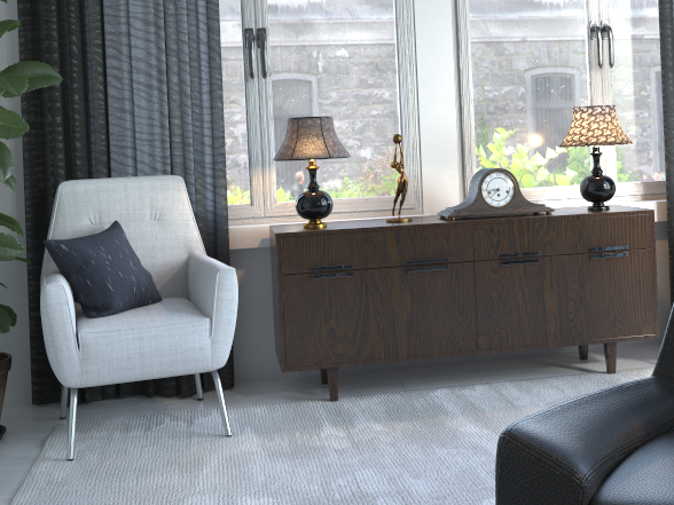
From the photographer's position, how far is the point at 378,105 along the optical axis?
404 cm

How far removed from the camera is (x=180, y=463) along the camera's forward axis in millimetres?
3067

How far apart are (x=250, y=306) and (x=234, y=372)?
0.26 meters

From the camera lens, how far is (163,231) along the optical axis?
369 centimetres

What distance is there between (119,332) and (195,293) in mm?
391

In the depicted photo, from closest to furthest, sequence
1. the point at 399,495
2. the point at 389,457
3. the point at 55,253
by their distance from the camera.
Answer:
1. the point at 399,495
2. the point at 389,457
3. the point at 55,253

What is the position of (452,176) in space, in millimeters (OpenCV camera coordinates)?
(466, -305, 4087)

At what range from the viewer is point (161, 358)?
3217mm

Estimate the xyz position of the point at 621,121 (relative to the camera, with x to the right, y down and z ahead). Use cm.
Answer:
(120, -55, 417)

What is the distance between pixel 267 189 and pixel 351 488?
157cm

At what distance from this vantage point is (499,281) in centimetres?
364

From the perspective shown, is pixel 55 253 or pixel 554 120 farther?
pixel 554 120

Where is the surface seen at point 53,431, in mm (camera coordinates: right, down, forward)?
(-929, 582, 3517)

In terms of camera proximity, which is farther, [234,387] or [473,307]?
[234,387]

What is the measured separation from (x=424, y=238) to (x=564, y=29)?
120 cm

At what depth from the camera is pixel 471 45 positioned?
13.3ft

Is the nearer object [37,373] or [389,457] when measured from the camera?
[389,457]

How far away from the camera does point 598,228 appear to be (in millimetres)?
3669

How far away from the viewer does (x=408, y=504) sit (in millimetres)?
2568

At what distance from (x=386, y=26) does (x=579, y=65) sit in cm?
83

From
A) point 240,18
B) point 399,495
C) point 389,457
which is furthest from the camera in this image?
point 240,18

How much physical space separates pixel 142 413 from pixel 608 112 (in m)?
1.99

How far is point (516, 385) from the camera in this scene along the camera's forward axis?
145 inches
